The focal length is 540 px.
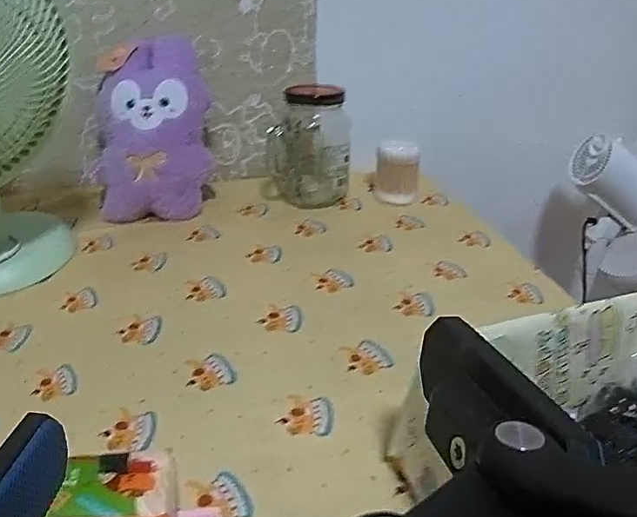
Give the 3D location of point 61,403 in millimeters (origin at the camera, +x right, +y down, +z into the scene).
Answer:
(-181, 103, 339)

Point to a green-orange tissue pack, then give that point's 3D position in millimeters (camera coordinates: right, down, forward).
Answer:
(115, 495), at (-104, 124, 245)

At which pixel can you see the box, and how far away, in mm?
(602, 347), 306 mm

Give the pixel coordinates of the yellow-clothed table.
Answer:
(228, 321)

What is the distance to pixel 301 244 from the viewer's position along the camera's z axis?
1.868 feet

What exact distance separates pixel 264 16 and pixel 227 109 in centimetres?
13.6

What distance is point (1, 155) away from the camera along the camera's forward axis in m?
0.398

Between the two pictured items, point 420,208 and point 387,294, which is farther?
point 420,208

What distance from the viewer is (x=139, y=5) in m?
0.592

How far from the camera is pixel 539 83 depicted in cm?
80.4

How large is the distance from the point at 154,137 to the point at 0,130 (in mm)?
209

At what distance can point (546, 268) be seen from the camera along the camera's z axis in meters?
0.996

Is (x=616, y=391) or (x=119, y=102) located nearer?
(x=616, y=391)

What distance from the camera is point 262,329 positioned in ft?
1.425

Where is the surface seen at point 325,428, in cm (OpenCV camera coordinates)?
(0.5, 11.1, 33.9)

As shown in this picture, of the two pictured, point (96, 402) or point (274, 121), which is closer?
point (96, 402)

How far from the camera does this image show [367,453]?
0.321 metres

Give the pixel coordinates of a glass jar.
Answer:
[315,148]

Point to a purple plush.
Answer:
[154,130]

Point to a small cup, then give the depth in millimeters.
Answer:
(398, 174), 664 millimeters

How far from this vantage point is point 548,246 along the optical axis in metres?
0.970

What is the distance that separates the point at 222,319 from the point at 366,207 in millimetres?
288

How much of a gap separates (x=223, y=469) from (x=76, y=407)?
0.120 metres
